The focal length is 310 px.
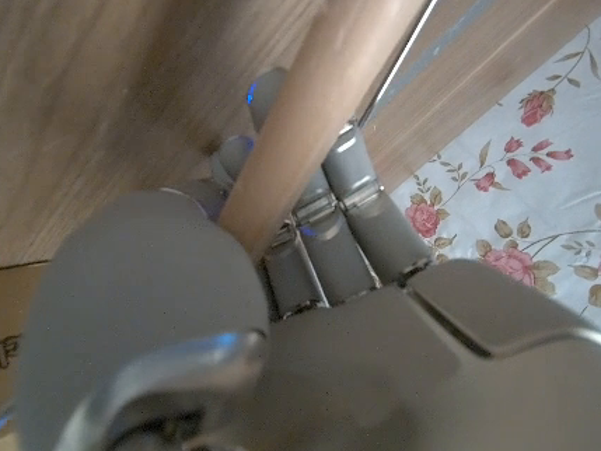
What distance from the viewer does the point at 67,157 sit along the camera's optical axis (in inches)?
4.39

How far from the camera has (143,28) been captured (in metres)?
0.096

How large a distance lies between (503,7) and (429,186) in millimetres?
252

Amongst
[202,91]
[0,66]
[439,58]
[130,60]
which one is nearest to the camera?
[0,66]

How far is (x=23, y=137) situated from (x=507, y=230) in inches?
19.56

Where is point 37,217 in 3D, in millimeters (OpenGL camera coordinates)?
(-113, 3, -122)

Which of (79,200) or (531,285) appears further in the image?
(531,285)

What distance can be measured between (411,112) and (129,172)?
0.246 metres

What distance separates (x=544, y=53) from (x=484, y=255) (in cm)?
23.1

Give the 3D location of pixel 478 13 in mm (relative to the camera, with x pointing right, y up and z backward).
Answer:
(119, 133, -229)

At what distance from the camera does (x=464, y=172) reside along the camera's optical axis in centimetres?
46.2

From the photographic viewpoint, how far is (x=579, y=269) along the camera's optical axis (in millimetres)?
407

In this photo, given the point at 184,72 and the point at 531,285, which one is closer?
the point at 184,72

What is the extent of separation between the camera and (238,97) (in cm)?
14.5

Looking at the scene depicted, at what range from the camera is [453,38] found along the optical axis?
0.766ft

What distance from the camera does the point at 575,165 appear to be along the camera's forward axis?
16.44 inches

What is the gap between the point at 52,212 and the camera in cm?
12.5
